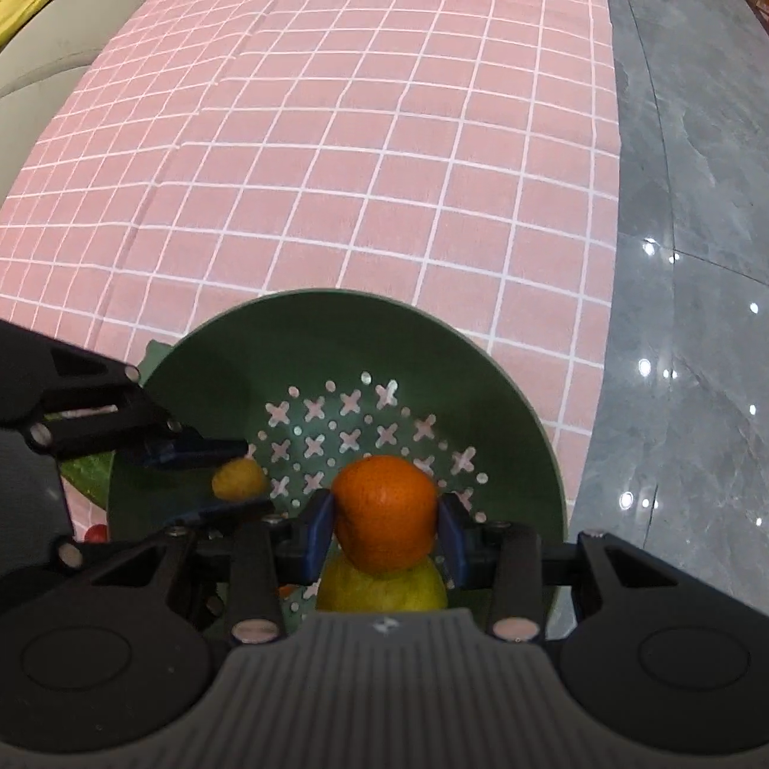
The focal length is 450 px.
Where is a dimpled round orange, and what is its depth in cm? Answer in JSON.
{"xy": [385, 524], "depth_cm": 13.1}
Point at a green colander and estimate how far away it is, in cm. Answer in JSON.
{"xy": [326, 380], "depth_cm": 23.7}
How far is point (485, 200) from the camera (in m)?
0.249
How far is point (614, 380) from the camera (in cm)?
60.4
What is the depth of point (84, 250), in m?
0.294
